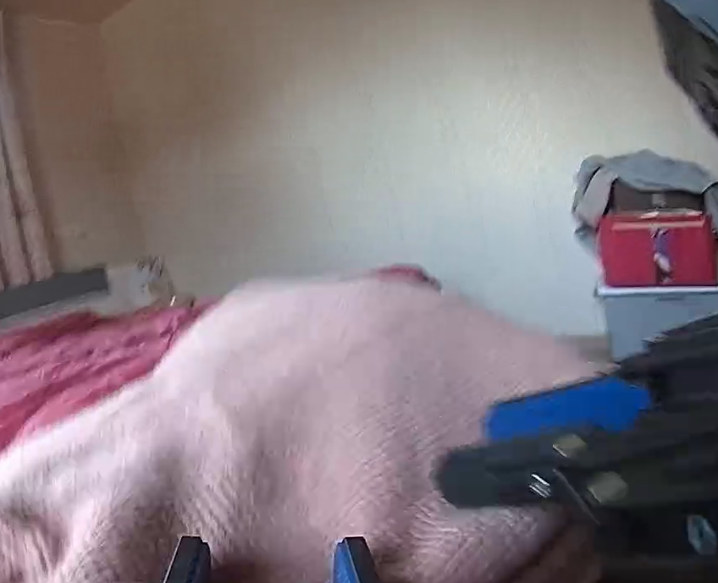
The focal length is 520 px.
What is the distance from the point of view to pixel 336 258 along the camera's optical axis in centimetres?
287.2

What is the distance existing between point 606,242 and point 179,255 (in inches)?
100.47

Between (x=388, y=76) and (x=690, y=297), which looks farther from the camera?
(x=388, y=76)

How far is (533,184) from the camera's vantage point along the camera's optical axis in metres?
2.39

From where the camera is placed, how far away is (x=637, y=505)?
8.7 cm

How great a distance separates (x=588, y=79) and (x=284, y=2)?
5.529ft

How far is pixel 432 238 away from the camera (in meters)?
2.64

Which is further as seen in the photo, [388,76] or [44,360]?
[388,76]

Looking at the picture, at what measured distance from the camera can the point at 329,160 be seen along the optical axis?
278.4cm

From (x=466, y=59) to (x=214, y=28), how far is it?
5.078ft

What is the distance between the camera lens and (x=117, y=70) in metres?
3.23

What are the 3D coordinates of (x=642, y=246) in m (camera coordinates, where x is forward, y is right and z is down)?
(1.847, 1.119, -0.233)

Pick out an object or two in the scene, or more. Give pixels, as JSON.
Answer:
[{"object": "pink sweater", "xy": [283, 431]}]

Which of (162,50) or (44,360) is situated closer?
(44,360)

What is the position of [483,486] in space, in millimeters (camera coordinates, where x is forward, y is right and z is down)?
(128, 34, 49)

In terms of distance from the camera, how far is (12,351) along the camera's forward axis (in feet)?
6.26

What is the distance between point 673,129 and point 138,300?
10.425 ft

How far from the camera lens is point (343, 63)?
2.65 meters
